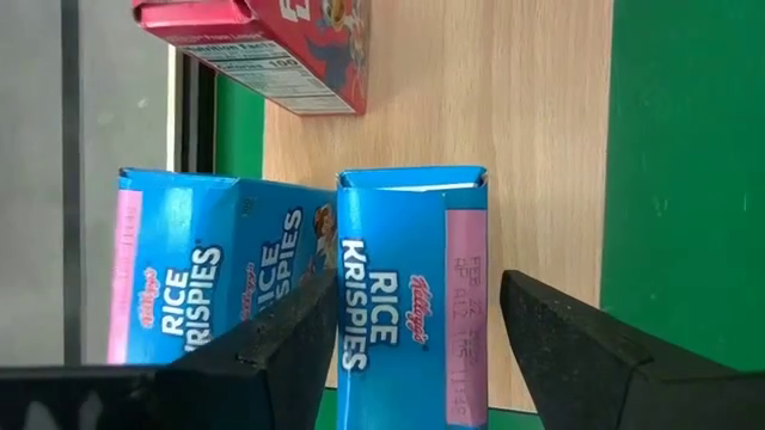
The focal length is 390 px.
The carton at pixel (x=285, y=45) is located 3.6in from the end effector's fingertips.
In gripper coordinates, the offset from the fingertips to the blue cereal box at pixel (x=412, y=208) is 0.1in to the left, 1.0in up and 0.3in back.
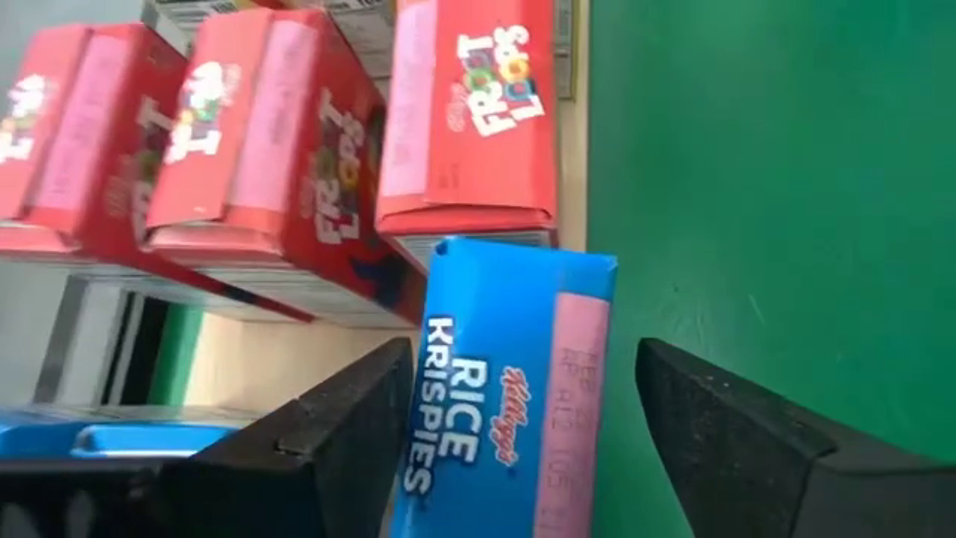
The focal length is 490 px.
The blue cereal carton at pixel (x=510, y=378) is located 0.8in from the end effector's fingertips.
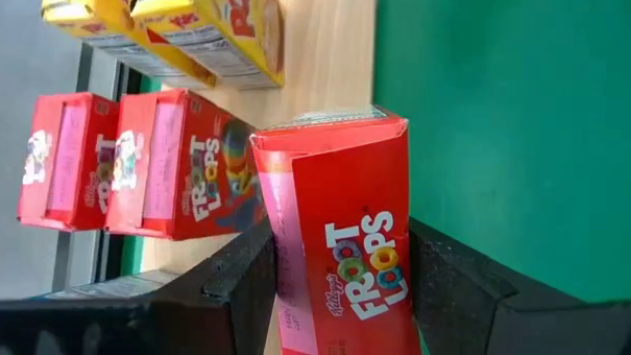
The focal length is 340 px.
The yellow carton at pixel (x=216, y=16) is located 5.7in from the end effector's fingertips.
